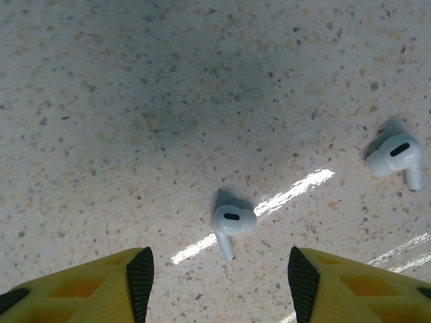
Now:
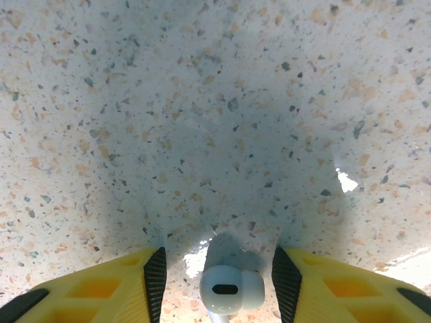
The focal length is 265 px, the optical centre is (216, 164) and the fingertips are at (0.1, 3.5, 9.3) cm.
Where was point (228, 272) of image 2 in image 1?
[233, 208]
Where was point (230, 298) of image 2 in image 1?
[235, 223]
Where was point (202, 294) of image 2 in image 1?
[216, 221]
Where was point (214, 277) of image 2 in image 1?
[224, 210]
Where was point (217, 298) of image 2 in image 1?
[226, 222]
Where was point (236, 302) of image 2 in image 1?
[238, 226]
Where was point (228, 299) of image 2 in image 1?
[233, 223]
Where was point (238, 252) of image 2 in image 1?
[238, 196]
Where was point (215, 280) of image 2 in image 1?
[225, 211]
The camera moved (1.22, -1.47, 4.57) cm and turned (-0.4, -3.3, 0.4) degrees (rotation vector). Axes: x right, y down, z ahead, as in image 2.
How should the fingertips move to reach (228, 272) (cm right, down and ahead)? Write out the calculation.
Same point in image 1: (233, 208)
Lens distortion: small
Without the rotation = (233, 208) rotated by (0.4, 3.3, -0.4) degrees = (249, 206)
Disparity in y = 206 − 272 = -66 px
Pixels from centre = 206 − 164 = 42 px
Depth = (focal length × move down − pixels from centre × move ahead) ÷ disparity = (265 × (-1.47) − 42 × 4.57) ÷ (-66) = (-389.55 − 191.94) ÷ (-66) = -581.49 ÷ (-66) = 8.8 cm
Right of the camera = (x − centre x) × depth ÷ focal length = (228 − 216) × 8.8 ÷ 265 = 0.4 cm
Down from the camera = (y − centre y) × depth ÷ focal length = (272 − 164) × 8.8 ÷ 265 = 3.6 cm
From the fingertips = (right, down, depth) − fingertips = (0.4, 3.6, 8.8) − (0.1, 3.5, 9.3) = (0.3, 0.1, -0.5) cm
Between the fingers? yes
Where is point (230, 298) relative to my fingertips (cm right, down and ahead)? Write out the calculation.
Same point in image 1: (235, 223)
Lens distortion: small
Without the rotation = (235, 223) rotated by (0.4, 3.3, -0.4) degrees = (251, 221)
Disparity in y = 221 − 298 = -77 px
Pixels from centre = 221 − 164 = 57 px
Depth = (focal length × move down − pixels from centre × move ahead) ÷ disparity = (265 × (-1.47) − 57 × 4.57) ÷ (-77) = (-389.55 − 260.49) ÷ (-77) = -650.04 ÷ (-77) = 8.4 cm
Right of the camera = (x − centre x) × depth ÷ focal length = (230 − 216) × 8.4 ÷ 265 = 0.4 cm
Down from the camera = (y − centre y) × depth ÷ focal length = (298 − 164) × 8.4 ÷ 265 = 4.2 cm
From the fingertips = (right, down, depth) − fingertips = (0.4, 4.2, 8.4) − (0.1, 3.5, 9.3) = (0.3, 0.7, -0.9) cm
Between the fingers? yes
